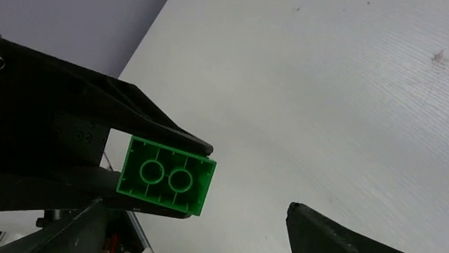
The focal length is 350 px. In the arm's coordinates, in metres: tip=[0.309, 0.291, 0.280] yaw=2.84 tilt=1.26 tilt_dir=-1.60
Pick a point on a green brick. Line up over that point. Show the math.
Green brick: pixel (169, 177)
Going straight down, the gripper lands at: (373, 243)
Offset right in the image ≈ -0.031 m
Offset up in the image ≈ 0.022 m
Image right, in the arm's axes = (cos(yaw), sin(yaw)) = (cos(2.84), sin(2.84)) = (-0.955, 0.297)
Image up, in the arm's axes = (-sin(yaw), cos(yaw)) = (-0.297, -0.955)
Move = offset right × image right + offset up × image up = -0.031 × (-0.955, 0.297) + 0.022 × (-0.297, -0.955) = (0.023, -0.030) m
Target = tip + move = (0.309, 0.291) + (0.023, -0.030) = (0.332, 0.261) m
Distance to move = √(0.023² + (-0.030)²) = 0.038 m
Lined up before moving (within 0.02 m)? 0.038 ≥ 0.02, so no
